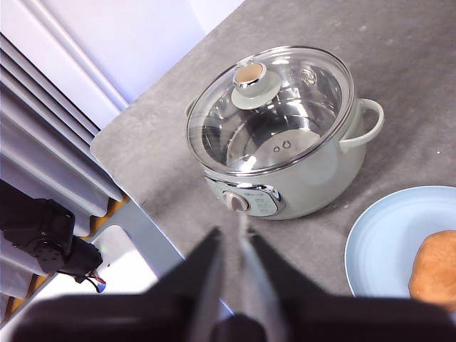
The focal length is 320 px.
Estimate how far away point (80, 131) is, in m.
1.445
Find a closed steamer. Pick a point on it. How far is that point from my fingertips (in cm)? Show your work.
Where the fingertips would meet: at (233, 232), depth ≈ 13.4 cm
Closed steamer: at (321, 172), depth ≈ 39.3 cm
Forward = object depth − fingertip depth = 39.3 − 13.4 = 25.9 cm
Right of the fingertips ≈ 10.8 cm
Down from the fingertips ≈ -2.3 cm
Total distance = √(forward² + right² + down²) = √(25.9² + 10.8² + (-2.3)²) = 28.2 cm
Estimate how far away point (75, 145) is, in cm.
146.8
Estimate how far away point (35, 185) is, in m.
1.430
